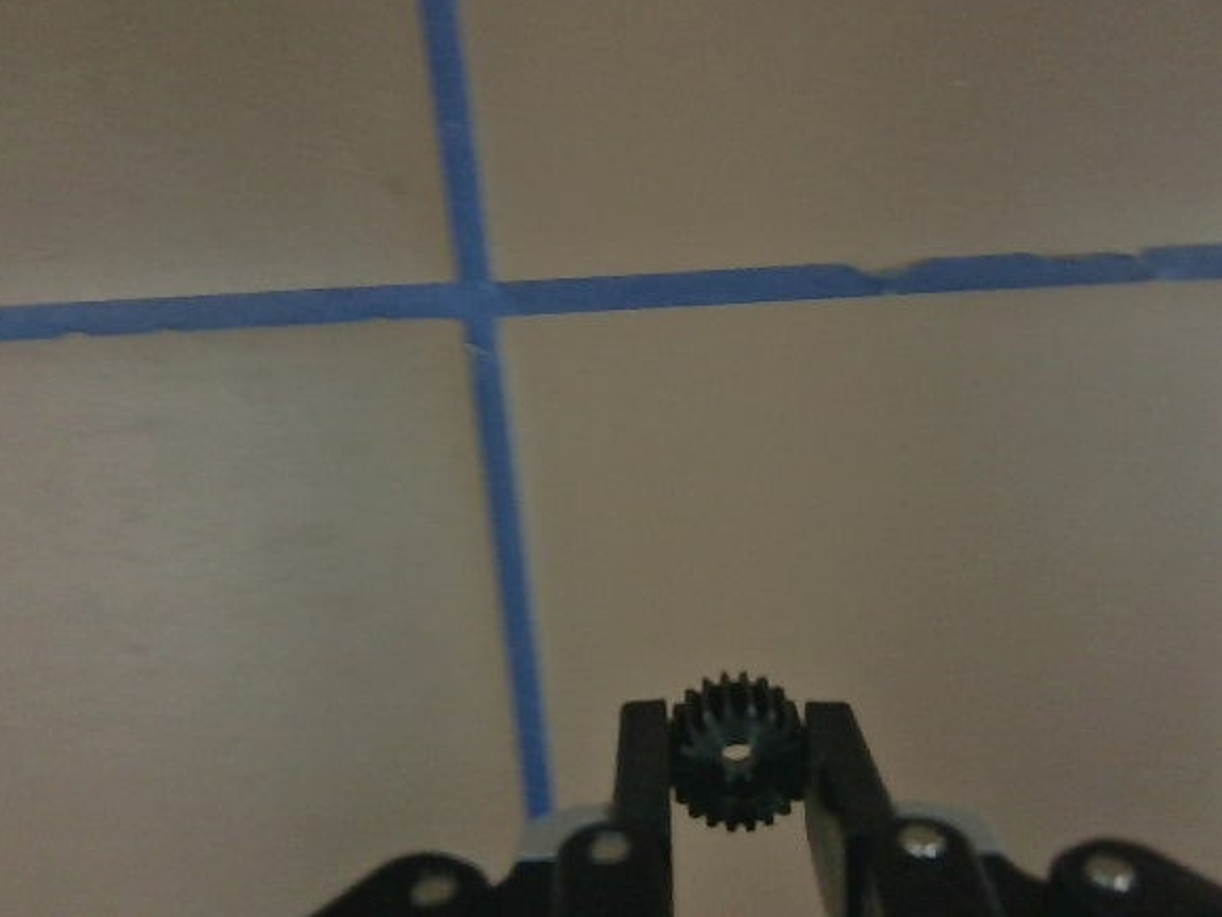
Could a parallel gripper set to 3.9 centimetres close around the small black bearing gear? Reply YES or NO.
YES
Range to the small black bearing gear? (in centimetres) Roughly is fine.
Around 14 centimetres
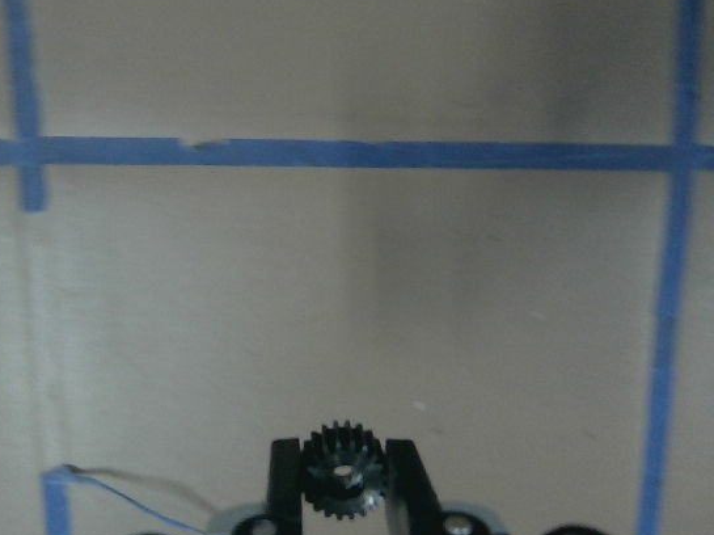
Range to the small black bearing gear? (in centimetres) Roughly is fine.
Around 14 centimetres
